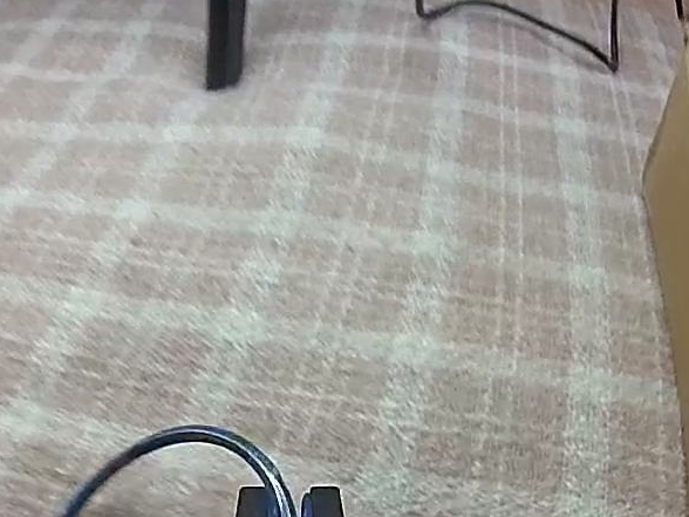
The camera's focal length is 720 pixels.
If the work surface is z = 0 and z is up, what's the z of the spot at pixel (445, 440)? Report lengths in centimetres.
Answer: It's 0.0 cm up.
